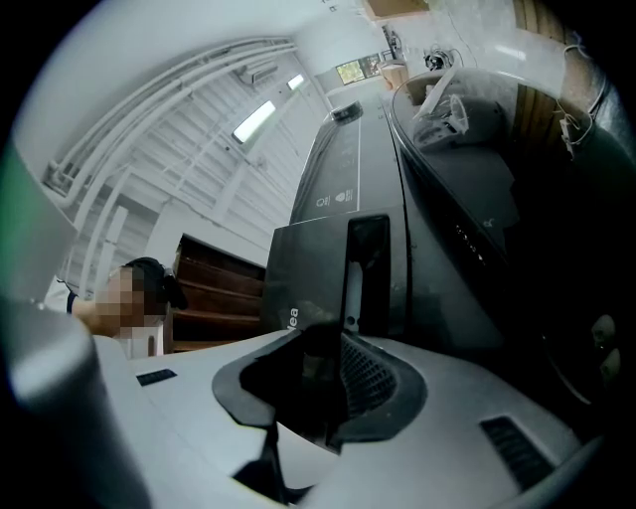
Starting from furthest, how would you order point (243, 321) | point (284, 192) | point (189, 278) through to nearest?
point (284, 192) > point (243, 321) > point (189, 278)

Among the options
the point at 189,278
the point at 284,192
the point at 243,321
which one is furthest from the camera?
the point at 284,192

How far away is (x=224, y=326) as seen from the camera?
1.227 m

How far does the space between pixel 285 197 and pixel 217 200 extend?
1.384 m

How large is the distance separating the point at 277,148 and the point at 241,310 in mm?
2965

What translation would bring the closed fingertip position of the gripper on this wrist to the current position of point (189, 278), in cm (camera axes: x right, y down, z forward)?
(-129.2, 19.3, 108.4)

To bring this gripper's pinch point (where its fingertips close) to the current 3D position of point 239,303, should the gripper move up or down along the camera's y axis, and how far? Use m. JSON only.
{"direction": "down", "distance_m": 0.520}

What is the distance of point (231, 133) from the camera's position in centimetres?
170.4

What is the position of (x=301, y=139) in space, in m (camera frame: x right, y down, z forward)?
(-0.497, -2.926, 3.281)

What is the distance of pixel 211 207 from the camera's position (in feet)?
5.229

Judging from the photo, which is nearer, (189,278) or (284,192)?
(189,278)

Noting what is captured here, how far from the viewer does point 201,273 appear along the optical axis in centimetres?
131.8

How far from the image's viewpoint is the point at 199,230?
129.4cm

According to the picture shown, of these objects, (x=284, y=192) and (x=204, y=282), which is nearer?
(x=204, y=282)

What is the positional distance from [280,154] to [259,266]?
228.5cm

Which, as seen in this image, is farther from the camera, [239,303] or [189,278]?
[239,303]

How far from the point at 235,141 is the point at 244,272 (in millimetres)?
2002

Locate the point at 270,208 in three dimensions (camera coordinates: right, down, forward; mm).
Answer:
(-876, -798, 2486)

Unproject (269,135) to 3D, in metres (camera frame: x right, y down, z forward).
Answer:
(-0.982, -2.271, 2.358)

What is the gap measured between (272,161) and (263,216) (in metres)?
1.131

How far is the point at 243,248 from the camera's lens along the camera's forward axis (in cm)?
178.3

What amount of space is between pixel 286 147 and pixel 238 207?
6.227 ft

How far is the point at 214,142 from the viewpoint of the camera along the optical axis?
1.513 meters

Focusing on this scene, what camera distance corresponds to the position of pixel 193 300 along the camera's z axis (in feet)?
3.663

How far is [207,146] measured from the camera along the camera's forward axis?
53.71 inches

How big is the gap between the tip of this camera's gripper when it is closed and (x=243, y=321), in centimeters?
169.5
